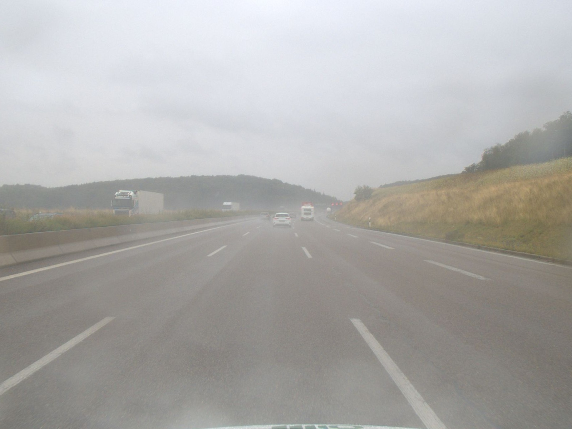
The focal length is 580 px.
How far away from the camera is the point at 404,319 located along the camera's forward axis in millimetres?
8563

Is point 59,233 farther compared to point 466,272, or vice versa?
point 59,233

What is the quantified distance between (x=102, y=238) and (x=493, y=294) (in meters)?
17.6

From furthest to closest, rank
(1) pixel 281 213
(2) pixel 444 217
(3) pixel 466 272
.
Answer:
(1) pixel 281 213 > (2) pixel 444 217 > (3) pixel 466 272

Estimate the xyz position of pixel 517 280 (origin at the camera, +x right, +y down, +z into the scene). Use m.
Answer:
(5.37, 1.47, 13.40)

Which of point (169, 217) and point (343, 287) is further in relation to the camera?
point (169, 217)

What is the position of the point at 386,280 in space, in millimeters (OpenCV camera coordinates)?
(2329, 1468, 13379)

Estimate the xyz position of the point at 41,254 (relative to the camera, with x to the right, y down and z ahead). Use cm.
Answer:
(-752, 116, 1778)

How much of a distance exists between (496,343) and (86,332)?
522cm

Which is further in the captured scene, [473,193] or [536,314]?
[473,193]

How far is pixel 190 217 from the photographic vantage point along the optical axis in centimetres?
4860

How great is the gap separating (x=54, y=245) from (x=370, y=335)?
47.4 feet

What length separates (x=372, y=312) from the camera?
896 centimetres

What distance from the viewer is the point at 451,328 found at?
7.92 metres

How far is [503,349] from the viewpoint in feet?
21.7

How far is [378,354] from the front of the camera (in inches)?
255

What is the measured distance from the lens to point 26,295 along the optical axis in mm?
10592

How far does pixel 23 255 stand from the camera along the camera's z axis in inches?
655

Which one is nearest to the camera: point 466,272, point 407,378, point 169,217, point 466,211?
point 407,378

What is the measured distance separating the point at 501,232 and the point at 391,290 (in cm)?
2471

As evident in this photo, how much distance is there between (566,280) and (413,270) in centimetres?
378

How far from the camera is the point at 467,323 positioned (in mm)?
8327

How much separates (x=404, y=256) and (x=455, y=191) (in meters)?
36.1
